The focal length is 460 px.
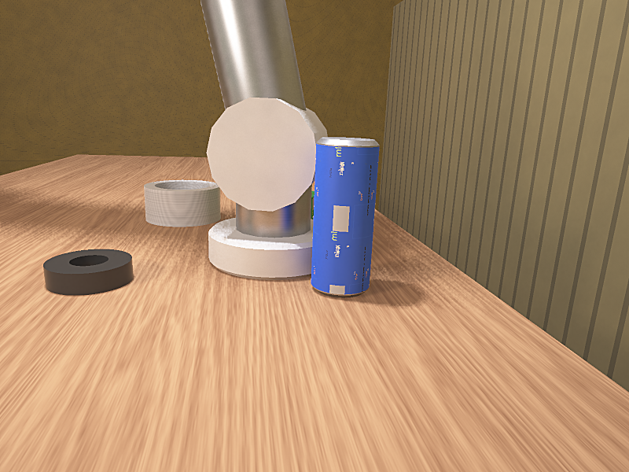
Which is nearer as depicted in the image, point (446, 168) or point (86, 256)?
point (86, 256)

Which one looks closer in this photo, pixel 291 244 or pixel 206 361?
pixel 206 361

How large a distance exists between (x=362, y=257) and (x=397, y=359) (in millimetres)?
109

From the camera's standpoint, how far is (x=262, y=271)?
42.8 centimetres

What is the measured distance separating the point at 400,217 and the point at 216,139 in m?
1.09

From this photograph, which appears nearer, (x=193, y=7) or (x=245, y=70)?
(x=245, y=70)

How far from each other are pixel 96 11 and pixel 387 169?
6.070 feet

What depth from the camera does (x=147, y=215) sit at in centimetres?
63.2

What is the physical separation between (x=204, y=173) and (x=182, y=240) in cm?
61.6

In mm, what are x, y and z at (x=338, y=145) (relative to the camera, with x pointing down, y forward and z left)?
(-72, 363, -19)

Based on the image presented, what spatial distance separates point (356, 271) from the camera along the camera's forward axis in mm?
391

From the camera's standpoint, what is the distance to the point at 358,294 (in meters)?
0.40

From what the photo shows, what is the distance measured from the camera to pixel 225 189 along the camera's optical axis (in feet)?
1.39

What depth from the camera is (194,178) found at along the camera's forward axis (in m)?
1.04

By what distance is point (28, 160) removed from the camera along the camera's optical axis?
8.009 feet

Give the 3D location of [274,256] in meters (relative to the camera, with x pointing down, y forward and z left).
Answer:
(0.019, 0.425, 0.037)

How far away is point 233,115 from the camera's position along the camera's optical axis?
407 millimetres
